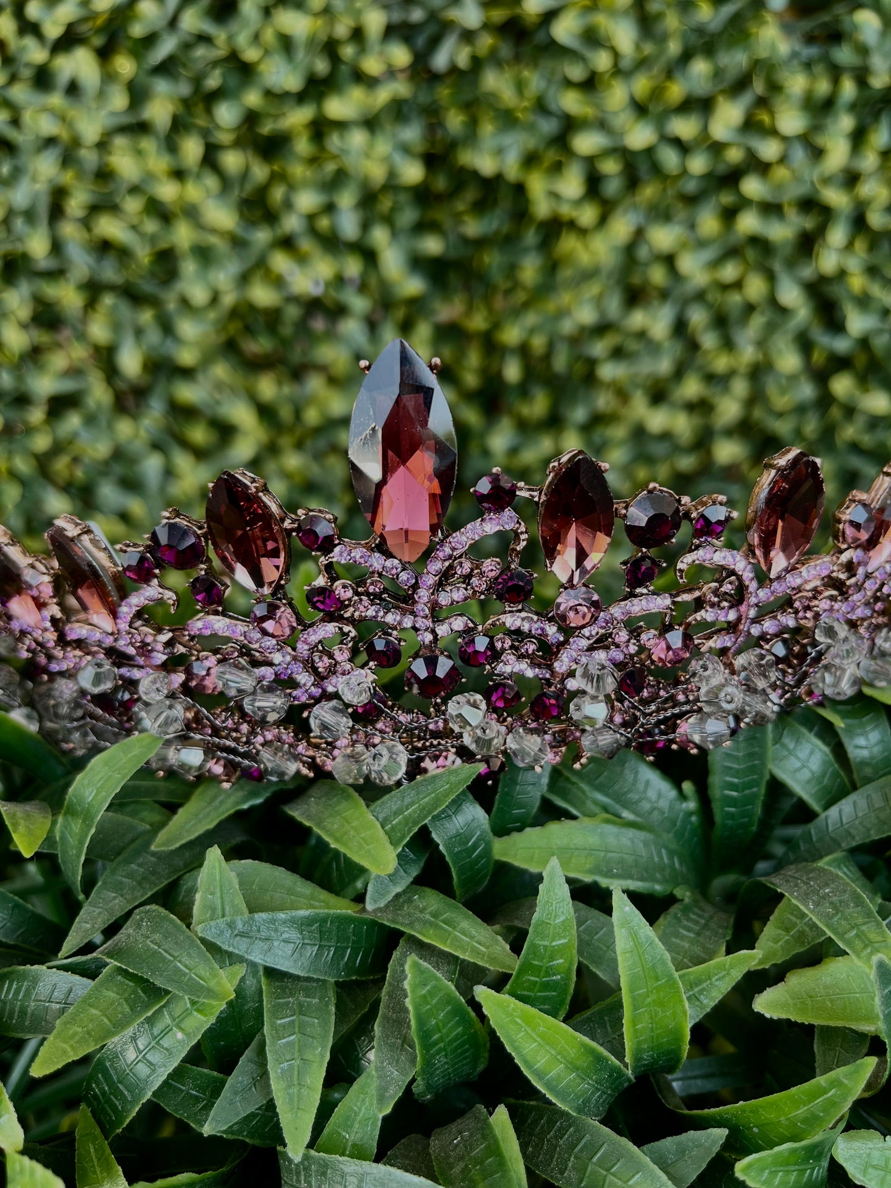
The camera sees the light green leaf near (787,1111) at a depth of 16cm.
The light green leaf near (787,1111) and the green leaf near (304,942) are 7cm apart.
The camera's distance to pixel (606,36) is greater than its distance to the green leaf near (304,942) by 7cm.
